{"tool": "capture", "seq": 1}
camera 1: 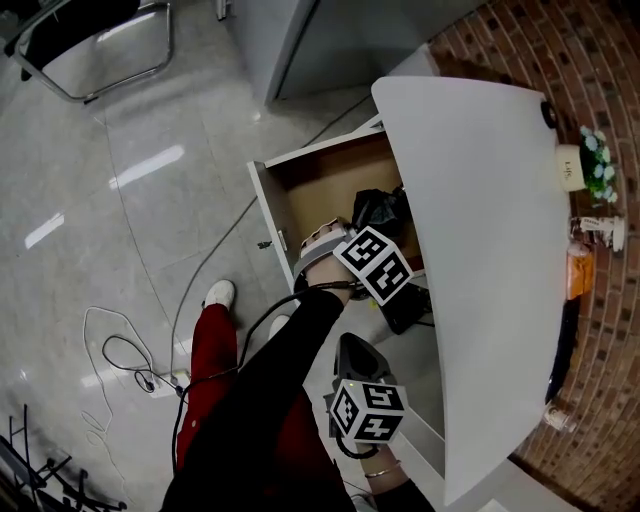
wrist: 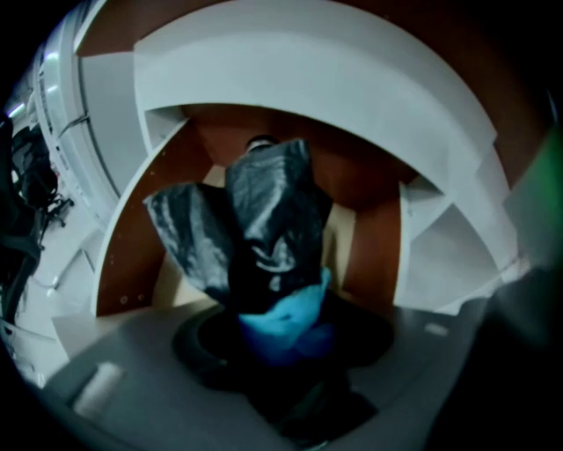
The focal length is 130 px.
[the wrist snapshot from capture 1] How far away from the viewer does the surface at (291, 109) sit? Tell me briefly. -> The camera is 65 mm from the surface at (291, 109).
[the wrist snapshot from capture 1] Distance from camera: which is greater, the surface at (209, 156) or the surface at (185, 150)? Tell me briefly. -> The surface at (209, 156).
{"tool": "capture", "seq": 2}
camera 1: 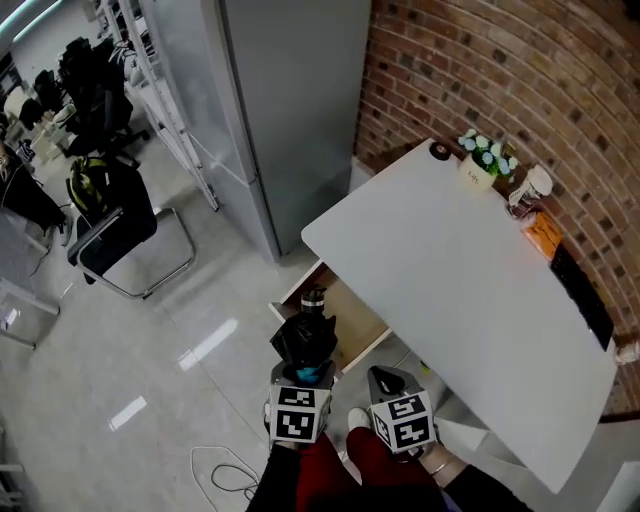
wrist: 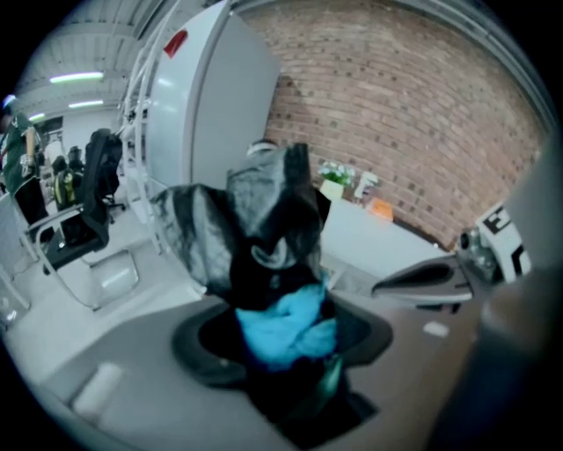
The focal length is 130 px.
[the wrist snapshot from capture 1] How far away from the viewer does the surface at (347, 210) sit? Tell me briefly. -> Estimated at 210 mm.
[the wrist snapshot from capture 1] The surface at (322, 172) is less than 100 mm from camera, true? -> no
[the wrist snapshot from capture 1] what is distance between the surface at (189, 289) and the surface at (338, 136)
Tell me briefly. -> It's about 254 mm.
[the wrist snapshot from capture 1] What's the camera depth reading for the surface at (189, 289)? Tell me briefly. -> I'd estimate 151 mm.
